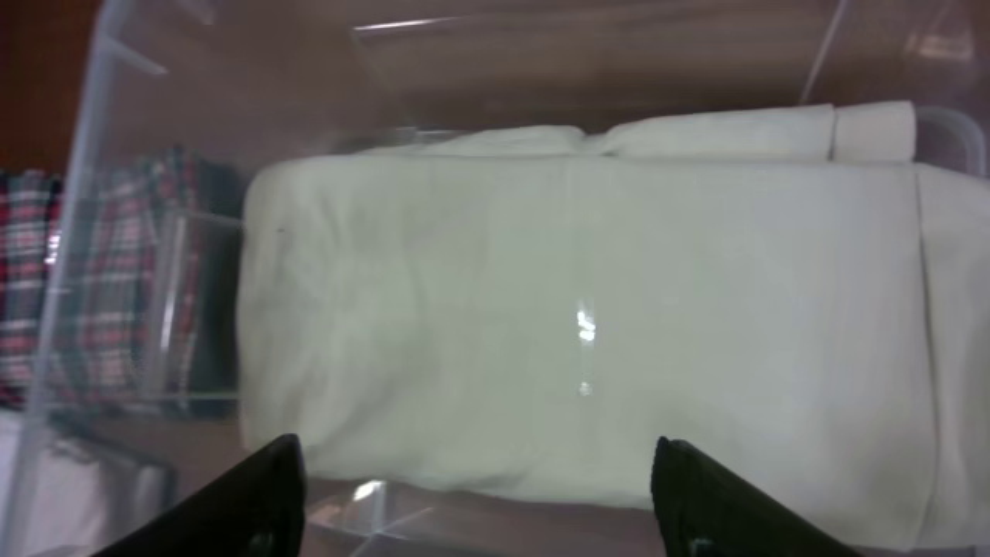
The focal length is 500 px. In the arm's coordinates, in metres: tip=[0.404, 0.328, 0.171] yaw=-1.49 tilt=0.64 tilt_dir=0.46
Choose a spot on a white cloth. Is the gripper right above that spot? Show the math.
White cloth: pixel (475, 288)
Where the gripper would land: (569, 404)
Gap right in the picture ≈ -0.043 m
Gap up in the picture ≈ 0.052 m
Picture right, in the arm's axes = (cos(yaw), sin(yaw)) = (cos(-1.49), sin(-1.49)) = (0.081, -0.997)
Picture up, in the arm's axes = (-sin(yaw), cos(yaw)) = (0.997, 0.081)
Move = gap right × picture right + gap up × picture up = -0.043 × (0.081, -0.997) + 0.052 × (0.997, 0.081) = (0.048, 0.047) m
Goal = tip + move = (0.404, 0.328) + (0.048, 0.047) = (0.452, 0.375) m
Length of the move = √(0.048² + 0.047²) = 0.067 m
Lined up (within 0.02 m)? 0.067 ≥ 0.02, so no
